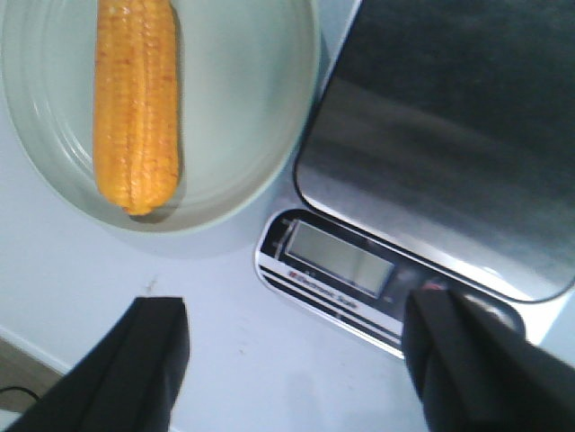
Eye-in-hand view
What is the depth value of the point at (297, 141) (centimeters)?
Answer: about 22.5 centimeters
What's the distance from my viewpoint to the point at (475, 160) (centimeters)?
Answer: about 19.5 centimeters
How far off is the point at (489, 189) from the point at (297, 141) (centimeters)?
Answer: about 9.2 centimeters
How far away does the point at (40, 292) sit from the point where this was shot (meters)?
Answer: about 0.325 meters
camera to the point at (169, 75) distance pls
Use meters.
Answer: about 0.241 meters
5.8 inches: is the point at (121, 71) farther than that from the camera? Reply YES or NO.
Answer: YES
